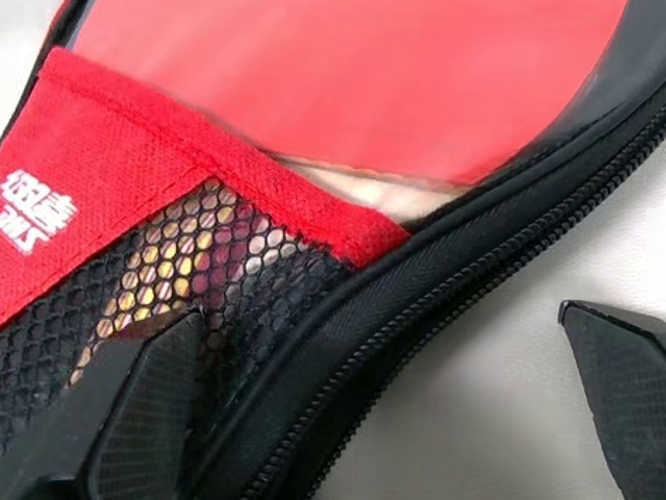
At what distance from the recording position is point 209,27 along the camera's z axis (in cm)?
14.6

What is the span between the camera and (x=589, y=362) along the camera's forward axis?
0.296ft

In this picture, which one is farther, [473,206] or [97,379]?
[473,206]

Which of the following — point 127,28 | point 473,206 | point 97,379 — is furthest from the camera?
point 127,28

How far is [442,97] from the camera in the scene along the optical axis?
11.6 cm

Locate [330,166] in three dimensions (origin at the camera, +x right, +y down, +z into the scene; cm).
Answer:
(-0.1, -1.7, 11.8)

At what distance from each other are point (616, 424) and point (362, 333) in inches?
1.64

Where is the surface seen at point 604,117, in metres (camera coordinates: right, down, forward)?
(0.049, -0.024, 0.101)

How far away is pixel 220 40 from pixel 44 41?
0.081 m

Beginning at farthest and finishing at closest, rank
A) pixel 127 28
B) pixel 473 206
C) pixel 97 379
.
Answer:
1. pixel 127 28
2. pixel 473 206
3. pixel 97 379

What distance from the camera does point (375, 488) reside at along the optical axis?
0.105 m

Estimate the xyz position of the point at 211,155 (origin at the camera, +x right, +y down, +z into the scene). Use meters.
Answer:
(-0.027, -0.021, 0.123)

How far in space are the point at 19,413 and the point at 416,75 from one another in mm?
106

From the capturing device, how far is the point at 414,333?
0.322 feet

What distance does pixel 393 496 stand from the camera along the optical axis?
0.103 metres

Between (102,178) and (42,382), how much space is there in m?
0.050

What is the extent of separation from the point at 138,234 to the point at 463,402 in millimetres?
77

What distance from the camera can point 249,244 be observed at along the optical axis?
11.1 centimetres

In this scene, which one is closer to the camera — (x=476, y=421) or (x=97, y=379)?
(x=97, y=379)

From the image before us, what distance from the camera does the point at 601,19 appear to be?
0.368ft

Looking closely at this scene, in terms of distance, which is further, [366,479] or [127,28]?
[127,28]

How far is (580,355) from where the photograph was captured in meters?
0.091

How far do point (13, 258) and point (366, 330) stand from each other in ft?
0.301
